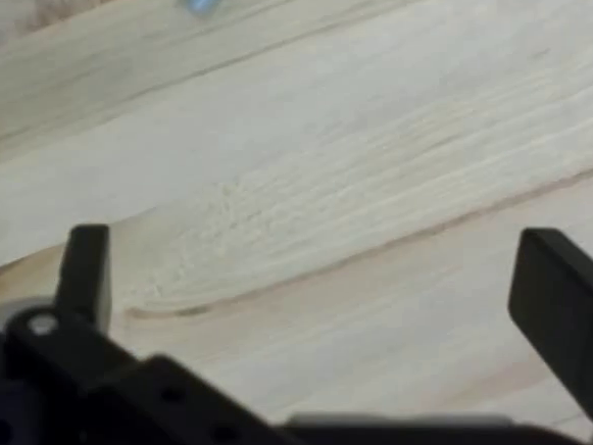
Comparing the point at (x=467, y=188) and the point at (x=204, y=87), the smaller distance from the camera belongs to the point at (x=204, y=87).
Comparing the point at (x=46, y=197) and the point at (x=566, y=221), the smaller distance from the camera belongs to the point at (x=46, y=197).
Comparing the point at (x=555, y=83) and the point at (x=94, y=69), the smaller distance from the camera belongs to the point at (x=94, y=69).
